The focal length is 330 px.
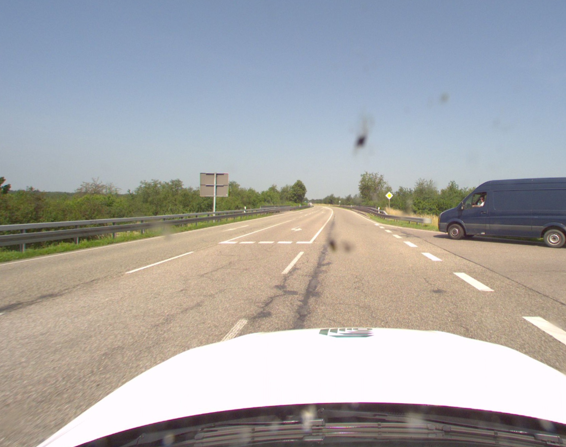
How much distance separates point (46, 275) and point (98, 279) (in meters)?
1.47

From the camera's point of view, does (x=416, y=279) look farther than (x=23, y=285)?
No

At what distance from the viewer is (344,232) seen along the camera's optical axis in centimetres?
1539

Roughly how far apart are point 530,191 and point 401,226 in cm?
806

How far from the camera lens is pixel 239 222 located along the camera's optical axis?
24163 millimetres

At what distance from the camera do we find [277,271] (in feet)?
23.8

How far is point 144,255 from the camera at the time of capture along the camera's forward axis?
402 inches

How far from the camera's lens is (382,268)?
23.5 feet

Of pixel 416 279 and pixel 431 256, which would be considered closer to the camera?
pixel 416 279

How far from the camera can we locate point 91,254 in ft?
34.7

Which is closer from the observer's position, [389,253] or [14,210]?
[389,253]

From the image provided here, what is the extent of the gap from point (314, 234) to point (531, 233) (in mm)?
8849

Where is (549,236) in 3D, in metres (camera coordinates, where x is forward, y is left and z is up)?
(10.56, -9.82, -0.52)

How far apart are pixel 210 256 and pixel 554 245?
1142 centimetres

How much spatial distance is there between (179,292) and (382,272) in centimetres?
385

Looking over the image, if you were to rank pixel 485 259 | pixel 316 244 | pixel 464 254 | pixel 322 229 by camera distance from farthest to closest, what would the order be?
pixel 322 229, pixel 316 244, pixel 464 254, pixel 485 259

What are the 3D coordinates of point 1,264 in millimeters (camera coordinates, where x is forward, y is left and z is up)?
(9358, 6638, -945)

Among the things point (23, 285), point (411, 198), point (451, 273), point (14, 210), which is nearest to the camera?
point (451, 273)

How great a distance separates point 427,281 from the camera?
590cm

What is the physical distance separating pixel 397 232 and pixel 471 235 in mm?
3395

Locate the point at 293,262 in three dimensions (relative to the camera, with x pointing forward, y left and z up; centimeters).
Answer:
(821, -32, -95)

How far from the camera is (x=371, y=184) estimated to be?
251 feet

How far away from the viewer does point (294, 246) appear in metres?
11.0
